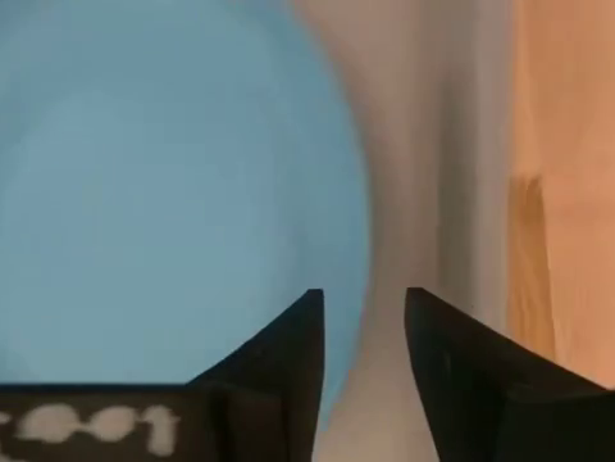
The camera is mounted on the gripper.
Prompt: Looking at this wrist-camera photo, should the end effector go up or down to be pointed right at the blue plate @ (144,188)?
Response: Up

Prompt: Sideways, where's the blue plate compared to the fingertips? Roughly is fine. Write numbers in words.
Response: Ten centimetres to the left

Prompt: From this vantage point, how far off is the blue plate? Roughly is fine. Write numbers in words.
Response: Nineteen centimetres

